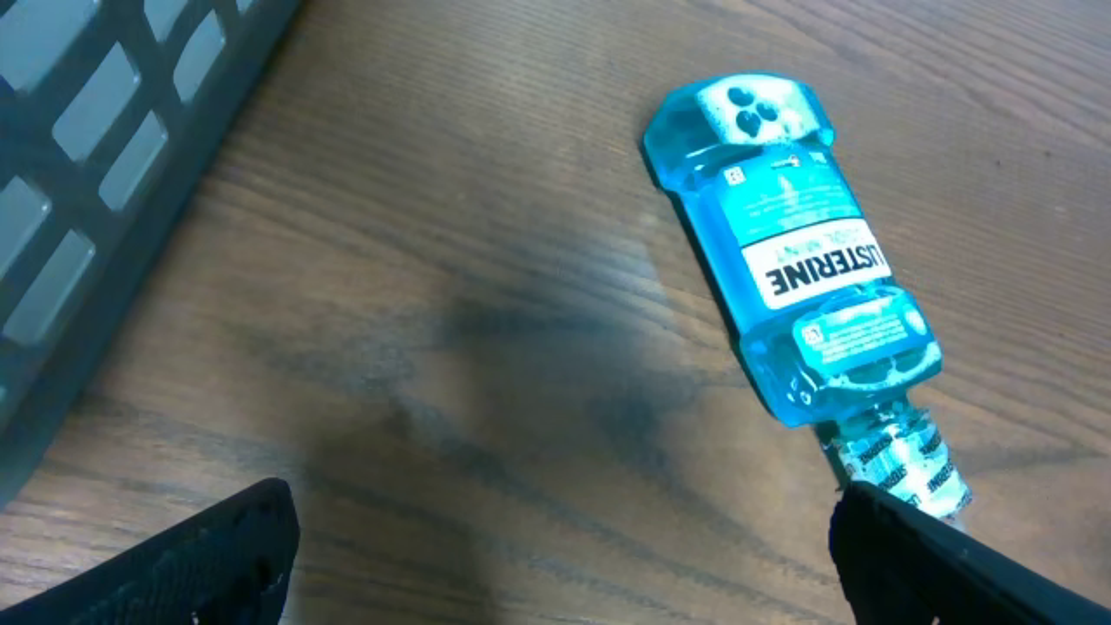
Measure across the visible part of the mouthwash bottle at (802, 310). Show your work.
Real span: about 6.0 cm
Endpoints: (740, 341), (889, 267)
Span in pixels = sqrt((889 - 740)^2 + (341 - 267)^2) = 166 px
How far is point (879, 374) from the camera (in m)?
0.188
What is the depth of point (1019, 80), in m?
0.318
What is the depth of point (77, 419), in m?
0.163
